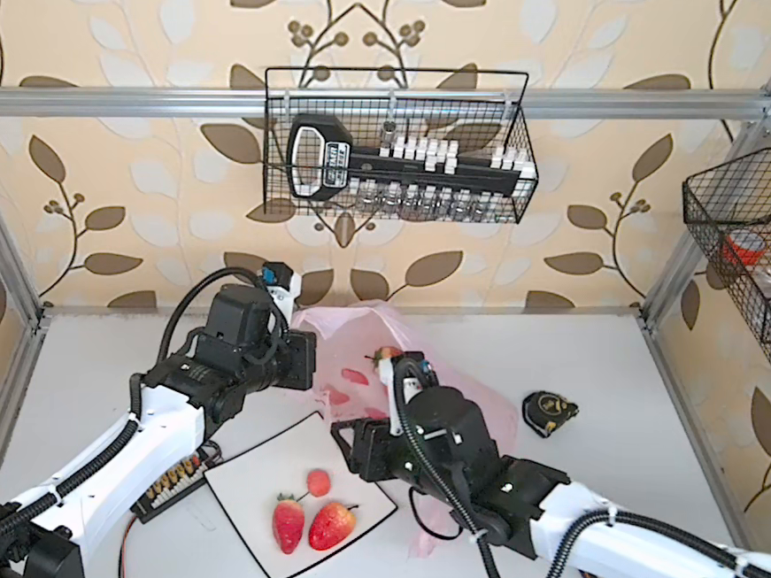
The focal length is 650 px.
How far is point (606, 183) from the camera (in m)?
1.056
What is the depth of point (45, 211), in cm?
110.4
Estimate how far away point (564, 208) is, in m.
1.097
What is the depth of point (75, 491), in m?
0.495
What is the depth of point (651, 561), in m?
0.508
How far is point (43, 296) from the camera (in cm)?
125.8
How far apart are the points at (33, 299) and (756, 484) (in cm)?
126.7
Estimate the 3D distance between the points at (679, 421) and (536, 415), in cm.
24.3
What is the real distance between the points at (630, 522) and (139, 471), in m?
0.399
